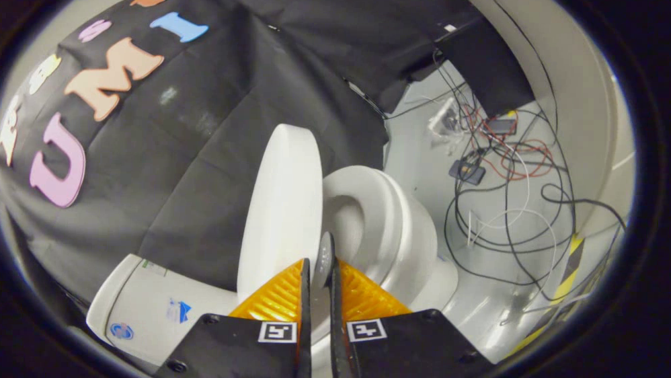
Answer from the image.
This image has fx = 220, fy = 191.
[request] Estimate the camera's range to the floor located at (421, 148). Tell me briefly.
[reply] About 76.5cm.
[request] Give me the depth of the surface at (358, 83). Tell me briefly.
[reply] It's 96.1cm away.
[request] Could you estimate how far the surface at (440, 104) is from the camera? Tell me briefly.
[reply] Maybe 75.8cm.
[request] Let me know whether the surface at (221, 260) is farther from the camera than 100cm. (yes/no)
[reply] no
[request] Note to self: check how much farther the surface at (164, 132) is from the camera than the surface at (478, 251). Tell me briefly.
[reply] Just about 10.1cm.
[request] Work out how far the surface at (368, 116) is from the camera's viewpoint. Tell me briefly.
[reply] That's 104.9cm.
